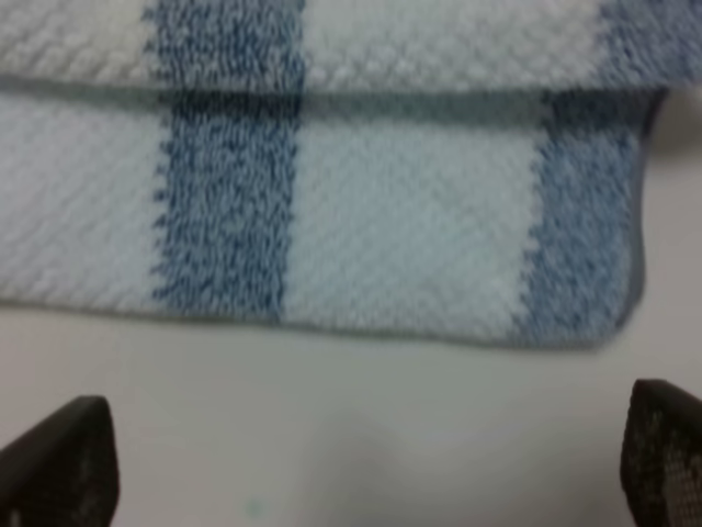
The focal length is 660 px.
Question: How far is pixel (282,51) from where the picture was taken? Give it in centimetres. Round it.
Answer: 21 centimetres.

Question: Depth estimate for pixel (303,444), please. Give it in centimetres. Round it.
Answer: 29 centimetres.

Question: How far is pixel (303,444) away from pixel (79,342)? Give it in centimetres. Round it.
Answer: 10 centimetres.

Question: What distance separates pixel (674,421) from the camera? Give it in centimetres. Round it.
Answer: 10 centimetres.

Question: which is deeper pixel (224,54) or pixel (516,259)
Answer: Pixel (516,259).

Question: Find the depth of pixel (256,115). Give it in centimetres. Round it.
Answer: 24 centimetres.

Question: From the camera, how far is pixel (79,342)? Give it in centimetres. Round it.
Answer: 27 centimetres.

